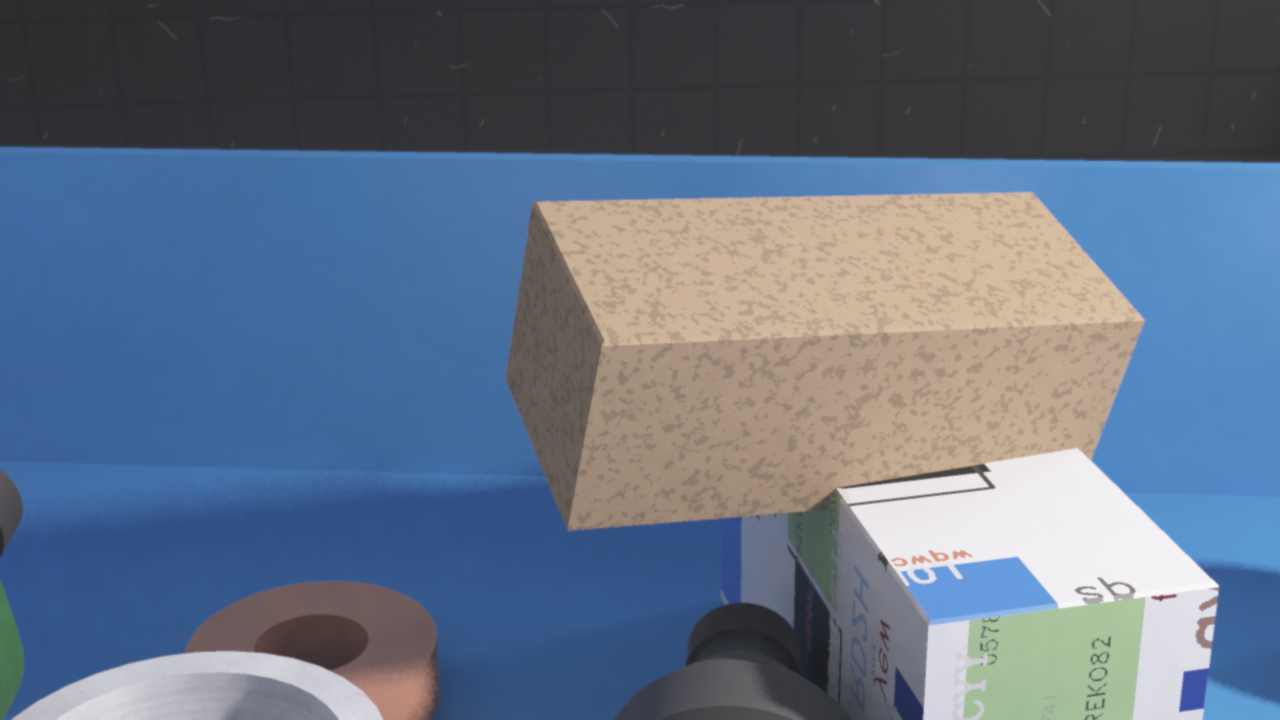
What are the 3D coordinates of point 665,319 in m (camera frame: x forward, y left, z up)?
(0.417, -0.006, 0.009)

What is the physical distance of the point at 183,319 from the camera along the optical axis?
652mm

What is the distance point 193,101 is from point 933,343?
666mm

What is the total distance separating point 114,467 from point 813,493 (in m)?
0.321

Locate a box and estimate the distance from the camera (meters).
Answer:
[802, 347], 0.424 meters

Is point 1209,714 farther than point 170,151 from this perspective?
No

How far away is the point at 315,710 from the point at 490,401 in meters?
0.215

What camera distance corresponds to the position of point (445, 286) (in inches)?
25.15

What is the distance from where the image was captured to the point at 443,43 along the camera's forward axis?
100.5 cm

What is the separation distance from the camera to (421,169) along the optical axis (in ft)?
2.044

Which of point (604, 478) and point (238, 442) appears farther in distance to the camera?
point (238, 442)

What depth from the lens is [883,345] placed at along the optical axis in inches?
16.99

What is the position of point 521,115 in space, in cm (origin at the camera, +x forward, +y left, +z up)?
(102.3, 6.5, 13.4)

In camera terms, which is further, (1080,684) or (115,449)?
(115,449)

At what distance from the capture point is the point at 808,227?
461 mm

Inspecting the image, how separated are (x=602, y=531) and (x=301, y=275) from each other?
0.136 m

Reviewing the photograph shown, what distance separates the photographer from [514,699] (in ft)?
1.752

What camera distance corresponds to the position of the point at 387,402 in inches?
25.91
